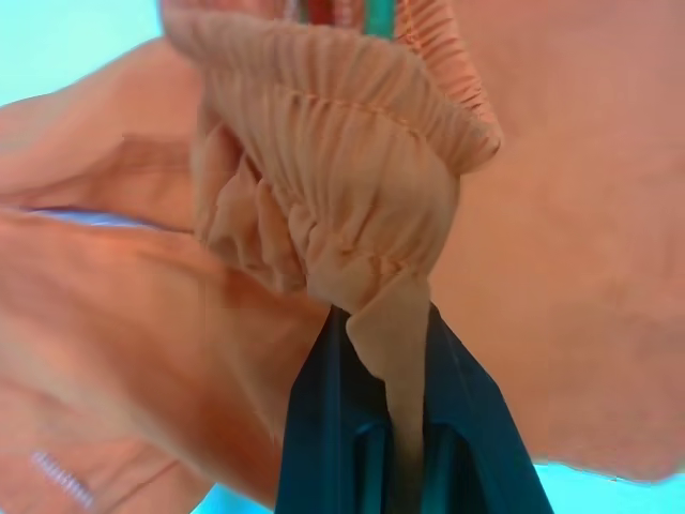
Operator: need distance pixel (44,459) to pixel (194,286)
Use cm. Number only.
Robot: 7.0
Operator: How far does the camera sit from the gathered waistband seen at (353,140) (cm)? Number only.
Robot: 6.1
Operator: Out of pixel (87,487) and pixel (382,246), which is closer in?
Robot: pixel (382,246)
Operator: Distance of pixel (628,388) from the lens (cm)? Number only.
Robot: 13.0
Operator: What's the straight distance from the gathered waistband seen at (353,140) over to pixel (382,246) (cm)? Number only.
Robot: 1.6
